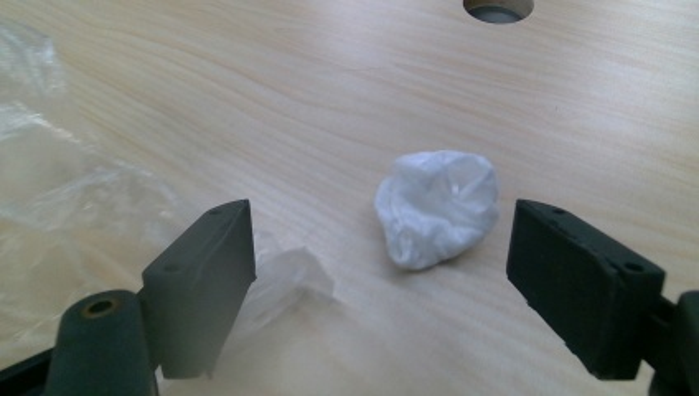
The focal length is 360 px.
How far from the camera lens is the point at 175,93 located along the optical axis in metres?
0.243

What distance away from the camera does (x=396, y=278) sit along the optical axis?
0.550ft

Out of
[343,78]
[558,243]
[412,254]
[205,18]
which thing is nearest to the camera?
[558,243]

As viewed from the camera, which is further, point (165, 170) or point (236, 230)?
point (165, 170)

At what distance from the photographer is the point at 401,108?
0.721 ft

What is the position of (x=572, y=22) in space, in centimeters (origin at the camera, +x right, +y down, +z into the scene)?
(15.6, -12.2, 24.8)

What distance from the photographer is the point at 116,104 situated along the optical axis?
243mm

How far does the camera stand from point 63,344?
5.3 centimetres

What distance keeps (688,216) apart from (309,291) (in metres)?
0.185

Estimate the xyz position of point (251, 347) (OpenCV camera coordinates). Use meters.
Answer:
(-0.043, 0.066, 0.158)

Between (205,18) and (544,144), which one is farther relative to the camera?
(205,18)

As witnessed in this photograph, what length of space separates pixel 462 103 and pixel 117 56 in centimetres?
25.4

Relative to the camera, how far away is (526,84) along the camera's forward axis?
0.726 ft

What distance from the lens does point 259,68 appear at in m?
0.249

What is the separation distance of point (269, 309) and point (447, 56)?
0.635ft

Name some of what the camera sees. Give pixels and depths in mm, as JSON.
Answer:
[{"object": "crumpled white paper ball", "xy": [437, 208], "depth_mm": 159}]

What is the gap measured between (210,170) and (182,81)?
8.5 cm

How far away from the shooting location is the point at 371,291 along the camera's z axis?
0.166 meters
